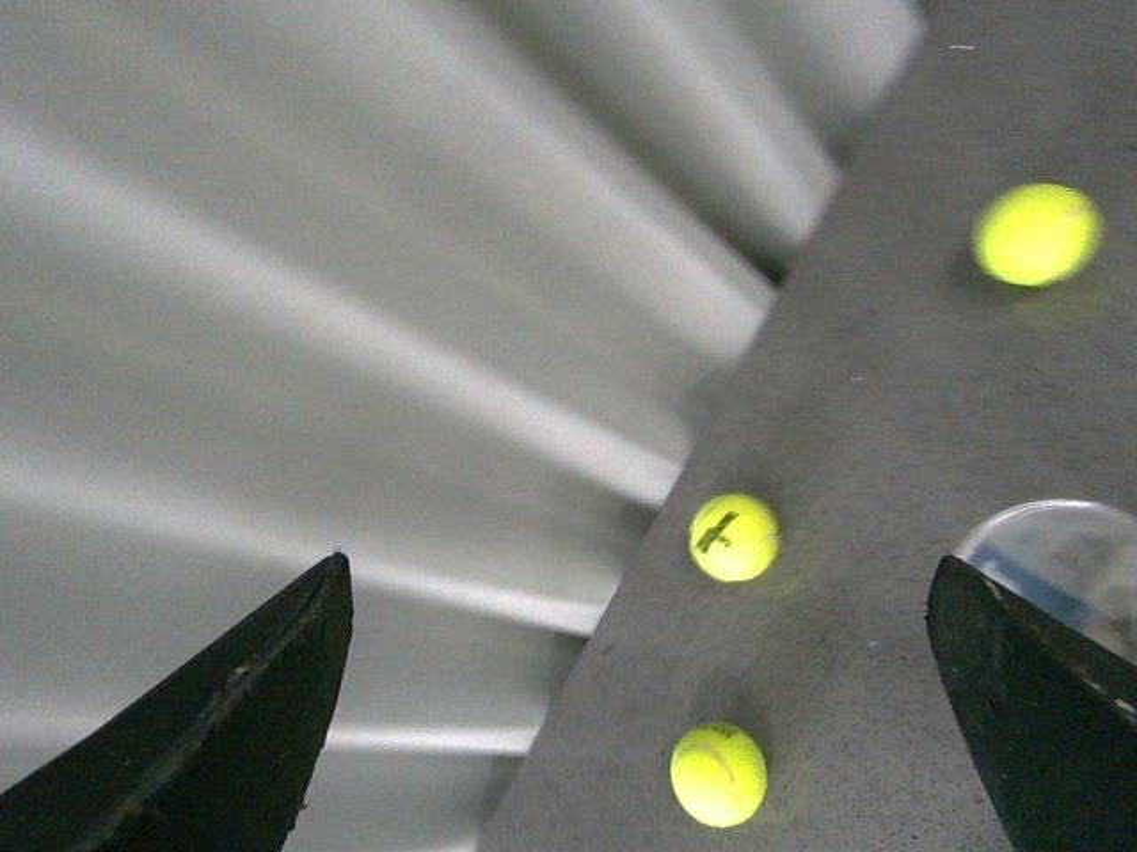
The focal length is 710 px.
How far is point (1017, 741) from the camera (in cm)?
8.3
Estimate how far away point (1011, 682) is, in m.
0.083
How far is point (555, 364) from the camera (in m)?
0.537
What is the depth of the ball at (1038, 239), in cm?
47.8
